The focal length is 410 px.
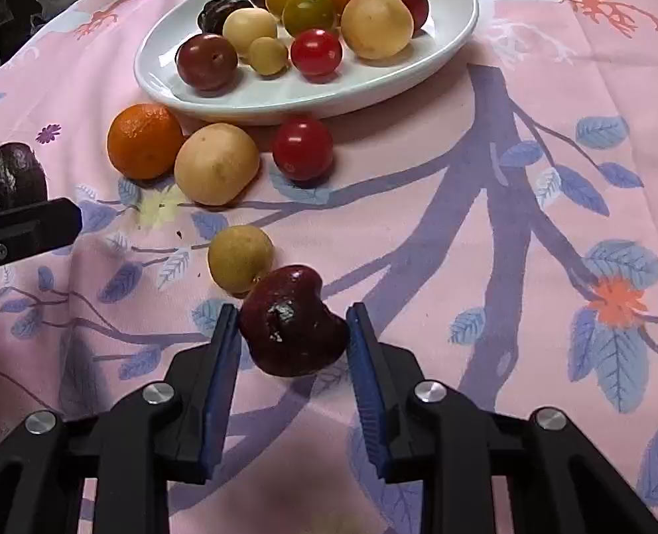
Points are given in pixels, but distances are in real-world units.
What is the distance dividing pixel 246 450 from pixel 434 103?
0.660ft

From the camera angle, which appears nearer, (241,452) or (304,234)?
(241,452)

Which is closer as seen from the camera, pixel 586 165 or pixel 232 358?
pixel 232 358

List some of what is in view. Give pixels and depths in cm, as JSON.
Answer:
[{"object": "dark red fruit", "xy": [293, 320], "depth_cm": 11.3}]

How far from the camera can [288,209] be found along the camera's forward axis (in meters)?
0.20

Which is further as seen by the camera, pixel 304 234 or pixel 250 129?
pixel 250 129

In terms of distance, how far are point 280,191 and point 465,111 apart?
0.373 ft

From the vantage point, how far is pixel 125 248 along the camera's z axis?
0.19 m

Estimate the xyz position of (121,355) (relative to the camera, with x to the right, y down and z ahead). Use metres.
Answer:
(-0.091, 0.042, 0.162)

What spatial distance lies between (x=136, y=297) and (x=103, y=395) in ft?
0.16

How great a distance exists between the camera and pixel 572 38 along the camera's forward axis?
232 millimetres

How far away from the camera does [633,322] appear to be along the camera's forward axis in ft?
0.43

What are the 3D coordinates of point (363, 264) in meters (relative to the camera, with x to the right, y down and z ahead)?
(0.015, -0.001, 0.173)

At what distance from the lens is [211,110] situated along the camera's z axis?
19.4cm

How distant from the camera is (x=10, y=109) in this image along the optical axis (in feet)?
1.05

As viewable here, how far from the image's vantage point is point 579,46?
0.741 feet

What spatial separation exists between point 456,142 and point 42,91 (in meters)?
0.41

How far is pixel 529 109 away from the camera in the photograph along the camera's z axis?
203 mm
